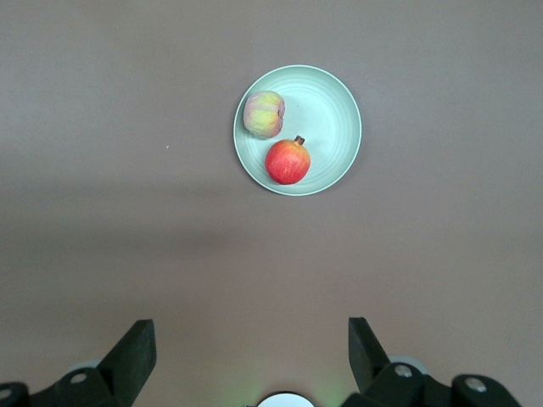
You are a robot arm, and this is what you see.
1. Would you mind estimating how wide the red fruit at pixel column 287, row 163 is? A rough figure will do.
About 3 inches, judging by the image.
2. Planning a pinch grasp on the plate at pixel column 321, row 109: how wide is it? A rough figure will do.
9 inches or so.
